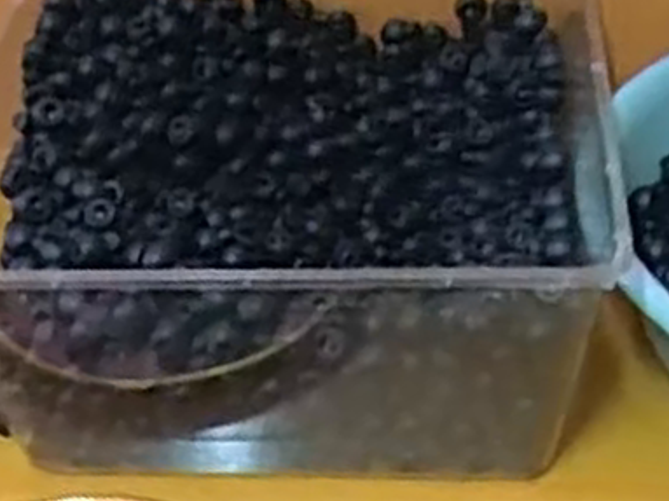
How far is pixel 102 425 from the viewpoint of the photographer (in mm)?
605

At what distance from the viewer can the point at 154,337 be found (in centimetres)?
56.3

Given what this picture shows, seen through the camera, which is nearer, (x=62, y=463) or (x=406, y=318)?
(x=406, y=318)

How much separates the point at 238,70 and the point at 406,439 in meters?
0.224

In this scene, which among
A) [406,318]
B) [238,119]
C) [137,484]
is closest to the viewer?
[406,318]

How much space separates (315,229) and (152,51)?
0.125m

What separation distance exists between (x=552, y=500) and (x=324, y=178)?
8.09 inches

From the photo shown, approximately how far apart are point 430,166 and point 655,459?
0.190 metres

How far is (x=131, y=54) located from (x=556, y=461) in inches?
11.46

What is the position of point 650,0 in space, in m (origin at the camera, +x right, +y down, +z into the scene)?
(0.164, -0.129, 0.722)

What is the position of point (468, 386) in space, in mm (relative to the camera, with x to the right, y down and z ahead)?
(56, 57, 564)

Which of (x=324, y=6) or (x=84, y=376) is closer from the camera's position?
(x=84, y=376)

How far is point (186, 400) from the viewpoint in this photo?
59.3 cm

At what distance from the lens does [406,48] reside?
0.732 m

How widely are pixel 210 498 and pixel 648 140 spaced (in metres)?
0.274

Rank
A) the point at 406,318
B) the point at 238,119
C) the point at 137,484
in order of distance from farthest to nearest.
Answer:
the point at 238,119 → the point at 137,484 → the point at 406,318

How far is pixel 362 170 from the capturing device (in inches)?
27.94

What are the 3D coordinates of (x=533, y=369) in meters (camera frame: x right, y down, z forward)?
(0.082, 0.049, 0.559)

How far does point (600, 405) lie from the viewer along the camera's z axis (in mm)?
651

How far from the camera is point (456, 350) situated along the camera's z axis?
555 millimetres

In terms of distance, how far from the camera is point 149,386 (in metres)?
0.585

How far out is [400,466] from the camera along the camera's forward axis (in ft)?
2.045
